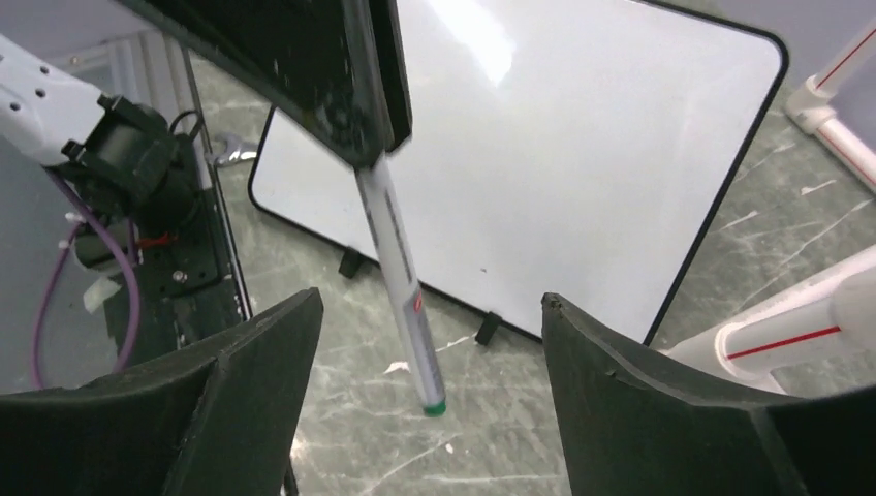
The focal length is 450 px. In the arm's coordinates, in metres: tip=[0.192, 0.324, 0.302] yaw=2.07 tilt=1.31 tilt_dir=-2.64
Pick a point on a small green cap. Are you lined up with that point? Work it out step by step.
Small green cap: at (436, 408)
Going straight down, the gripper lands at: (428, 302)
Offset right in the picture ≈ 0.002 m
Offset up in the picture ≈ -0.030 m
Picture right, in the arm's axes = (cos(yaw), sin(yaw)) = (cos(2.07), sin(2.07)) = (-0.479, 0.878)
Picture up, in the arm's axes = (-sin(yaw), cos(yaw)) = (-0.878, -0.479)
Move = offset right × picture right + offset up × picture up = 0.002 × (-0.479, 0.878) + (-0.030) × (-0.878, -0.479) = (0.025, 0.016) m
Goal = tip + move = (0.192, 0.324) + (0.025, 0.016) = (0.217, 0.340) m
Length of the move = √(0.025² + 0.016²) = 0.030 m
Lined up (within 0.02 m)? 0.030 ≥ 0.02, so no
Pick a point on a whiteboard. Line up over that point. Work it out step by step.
Whiteboard: at (588, 100)
Going straight down, the gripper lands at: (428, 302)
Offset right in the picture ≈ 0.123 m
Offset up in the picture ≈ 0.223 m
Picture right, in the arm's axes = (cos(yaw), sin(yaw)) = (cos(2.07), sin(2.07)) = (-0.479, 0.878)
Picture up, in the arm's axes = (-sin(yaw), cos(yaw)) = (-0.878, -0.479)
Move = offset right × picture right + offset up × picture up = 0.123 × (-0.479, 0.878) + 0.223 × (-0.878, -0.479) = (-0.255, 0.001) m
Goal = tip + move = (0.192, 0.324) + (-0.255, 0.001) = (-0.063, 0.325) m
Length of the move = √((-0.255)² + 0.001²) = 0.255 m
Lined up before the move (within 0.02 m)? 0.255 ≥ 0.02, so no
